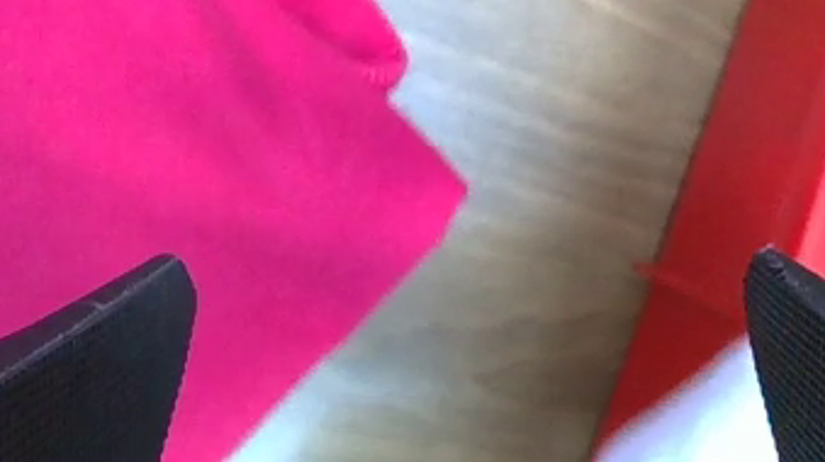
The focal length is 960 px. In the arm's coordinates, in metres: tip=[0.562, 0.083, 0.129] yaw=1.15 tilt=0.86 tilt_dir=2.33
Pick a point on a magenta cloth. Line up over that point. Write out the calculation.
Magenta cloth: at (42, 49)
Where the gripper would land: (340, 211)
Error right in the image ≈ -0.061 m
Error up in the image ≈ 0.038 m
Image right, in the arm's axes = (cos(yaw), sin(yaw)) = (cos(1.15), sin(1.15)) = (0.408, 0.913)
Image up, in the arm's axes = (-sin(yaw), cos(yaw)) = (-0.913, 0.408)
Move = error right × image right + error up × image up = -0.061 × (0.408, 0.913) + 0.038 × (-0.913, 0.408) = (-0.060, -0.040) m
Target = tip + move = (0.562, 0.083) + (-0.060, -0.040) = (0.502, 0.043) m
Distance to move = √((-0.060)² + (-0.040)²) = 0.072 m
Already lined up (within 0.02 m)? 0.072 ≥ 0.02, so no
